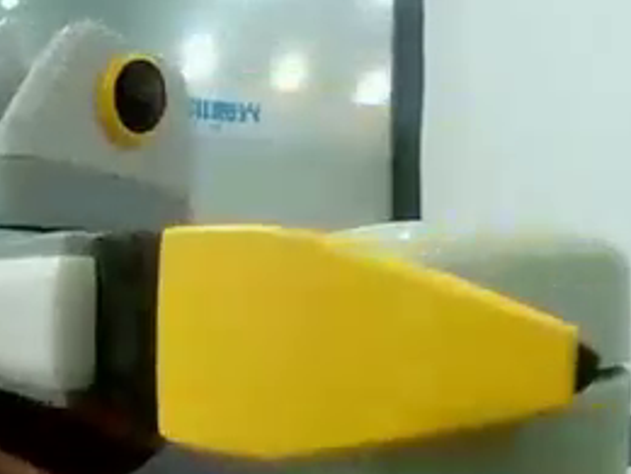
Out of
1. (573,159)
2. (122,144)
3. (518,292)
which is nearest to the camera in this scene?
(518,292)

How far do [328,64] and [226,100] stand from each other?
228mm

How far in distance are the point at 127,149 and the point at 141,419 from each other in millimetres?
105

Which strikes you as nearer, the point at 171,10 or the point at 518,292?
the point at 518,292

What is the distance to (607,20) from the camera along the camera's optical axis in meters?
0.64

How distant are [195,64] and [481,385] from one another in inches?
38.94

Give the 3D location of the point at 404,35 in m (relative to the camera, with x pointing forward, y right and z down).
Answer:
(1.098, 0.167, -0.463)

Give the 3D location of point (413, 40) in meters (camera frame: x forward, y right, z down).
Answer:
(1.089, 0.188, -0.449)

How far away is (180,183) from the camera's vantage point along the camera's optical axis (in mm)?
167

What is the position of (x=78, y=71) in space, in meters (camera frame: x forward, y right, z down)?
(0.129, -0.069, -0.049)

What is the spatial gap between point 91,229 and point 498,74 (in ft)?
2.81

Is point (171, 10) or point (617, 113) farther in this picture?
point (171, 10)

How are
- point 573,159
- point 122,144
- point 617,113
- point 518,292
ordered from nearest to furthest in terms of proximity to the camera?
point 518,292
point 122,144
point 617,113
point 573,159

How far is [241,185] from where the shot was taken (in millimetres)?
950

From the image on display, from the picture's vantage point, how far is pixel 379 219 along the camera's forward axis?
1052 millimetres

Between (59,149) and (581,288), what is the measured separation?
0.420 feet

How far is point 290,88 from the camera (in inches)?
39.40

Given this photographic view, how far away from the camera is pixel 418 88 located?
42.07 inches

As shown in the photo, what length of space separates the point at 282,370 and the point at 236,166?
0.92 meters

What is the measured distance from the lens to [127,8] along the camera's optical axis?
0.89 metres

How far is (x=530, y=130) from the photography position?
0.77 meters

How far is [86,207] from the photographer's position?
136mm

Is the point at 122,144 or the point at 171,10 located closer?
the point at 122,144
